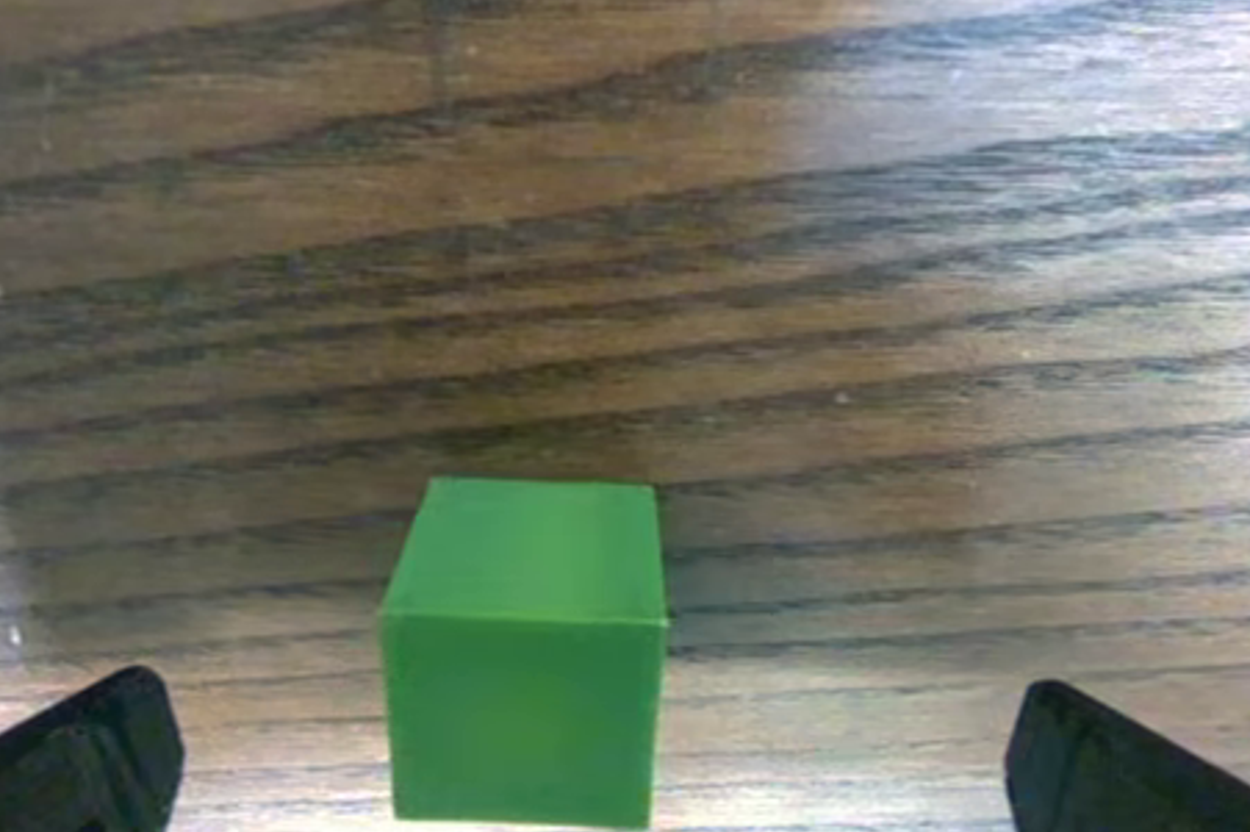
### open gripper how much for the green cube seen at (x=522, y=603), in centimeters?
About 2.5 centimeters.

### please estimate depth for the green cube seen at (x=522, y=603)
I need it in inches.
Somewhere near 3.3 inches.

